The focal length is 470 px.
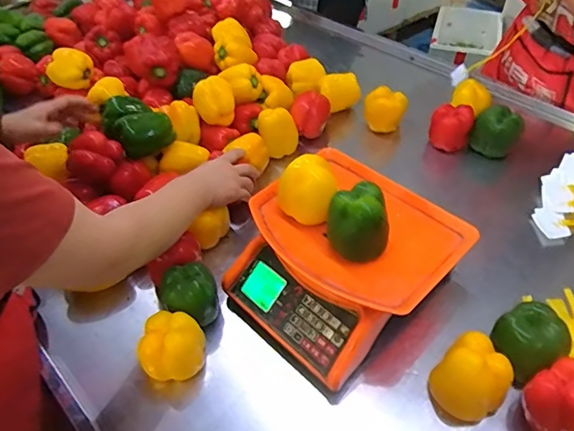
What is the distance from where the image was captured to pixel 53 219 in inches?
18.35

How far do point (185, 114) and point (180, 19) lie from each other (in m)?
0.379

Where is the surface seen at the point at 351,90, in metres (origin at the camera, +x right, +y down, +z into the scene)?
(0.144, -0.281, 1.055)

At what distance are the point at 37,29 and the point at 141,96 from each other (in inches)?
21.04

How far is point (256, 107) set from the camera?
39.97 inches

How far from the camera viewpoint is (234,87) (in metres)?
0.978

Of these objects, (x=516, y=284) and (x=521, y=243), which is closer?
(x=516, y=284)

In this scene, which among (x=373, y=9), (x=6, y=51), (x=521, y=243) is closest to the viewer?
(x=521, y=243)

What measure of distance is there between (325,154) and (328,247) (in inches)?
8.41

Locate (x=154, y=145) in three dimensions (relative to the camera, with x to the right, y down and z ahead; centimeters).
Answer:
(-24.2, -12.9, 86.0)

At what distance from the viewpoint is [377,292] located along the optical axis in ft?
1.974

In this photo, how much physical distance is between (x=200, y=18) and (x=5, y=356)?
0.915m

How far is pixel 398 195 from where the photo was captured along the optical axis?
698 mm

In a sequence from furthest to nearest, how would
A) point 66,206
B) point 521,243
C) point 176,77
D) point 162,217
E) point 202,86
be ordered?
point 176,77, point 202,86, point 521,243, point 162,217, point 66,206

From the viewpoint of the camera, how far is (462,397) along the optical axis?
564mm

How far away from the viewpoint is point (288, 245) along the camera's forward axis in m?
0.660

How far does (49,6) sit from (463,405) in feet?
5.430

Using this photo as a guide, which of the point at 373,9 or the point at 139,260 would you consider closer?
the point at 139,260

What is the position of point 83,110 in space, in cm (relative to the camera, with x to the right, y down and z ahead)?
(-37.1, -19.2, 85.7)

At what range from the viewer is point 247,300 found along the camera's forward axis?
710 millimetres

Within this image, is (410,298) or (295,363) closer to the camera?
(410,298)

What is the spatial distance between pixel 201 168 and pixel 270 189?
134 millimetres

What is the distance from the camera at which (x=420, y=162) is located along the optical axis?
3.311 ft
